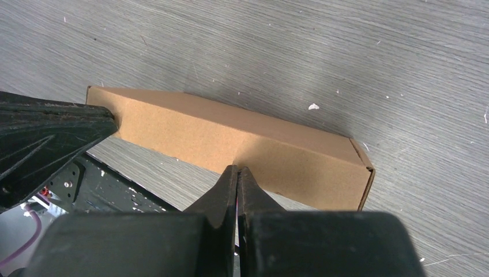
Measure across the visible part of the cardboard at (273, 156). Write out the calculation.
True span ≈ 16.9 cm
Endpoints: (111, 111), (370, 184)
Span in pixels = √((370 - 111)² + (184 - 111)²) = 269 px
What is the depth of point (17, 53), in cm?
39.3
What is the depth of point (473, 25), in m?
0.206
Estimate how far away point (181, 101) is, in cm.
20.8
